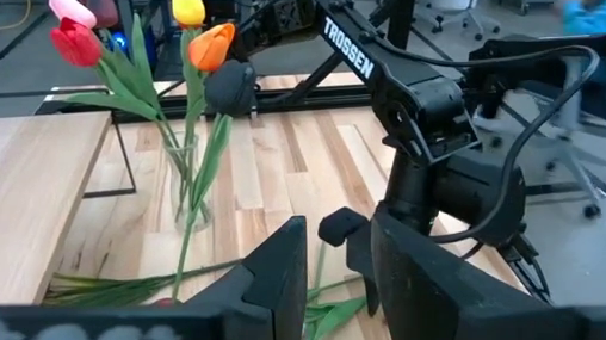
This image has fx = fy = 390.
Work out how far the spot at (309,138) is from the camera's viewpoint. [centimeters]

77.9 centimeters

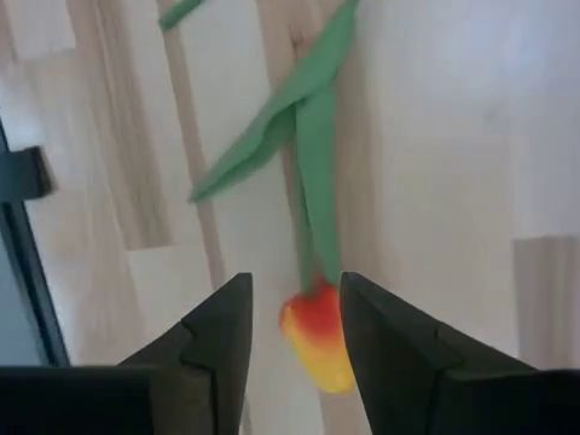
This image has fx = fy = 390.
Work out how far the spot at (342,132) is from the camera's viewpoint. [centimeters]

16.8 centimeters

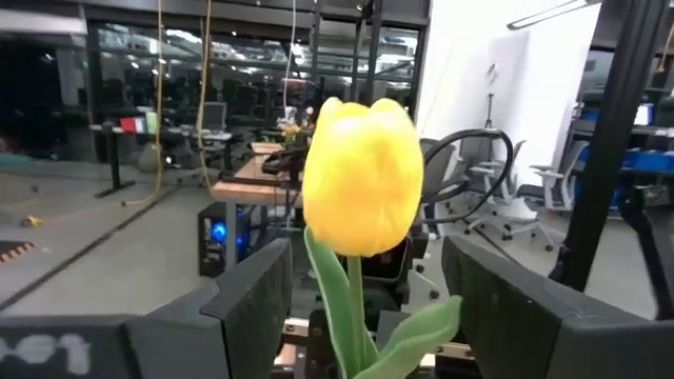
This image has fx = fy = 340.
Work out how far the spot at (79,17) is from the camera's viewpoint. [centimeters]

425.3 centimeters

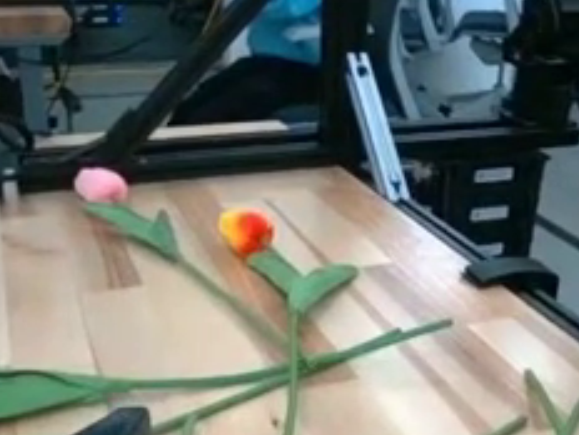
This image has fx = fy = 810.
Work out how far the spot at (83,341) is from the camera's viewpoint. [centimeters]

46.8 centimeters

